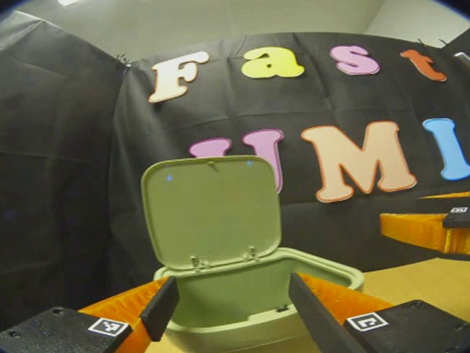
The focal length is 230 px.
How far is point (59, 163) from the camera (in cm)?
54.8
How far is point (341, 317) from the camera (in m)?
0.079
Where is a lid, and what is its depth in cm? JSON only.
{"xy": [210, 197], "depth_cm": 31.5}
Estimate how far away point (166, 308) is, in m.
0.118
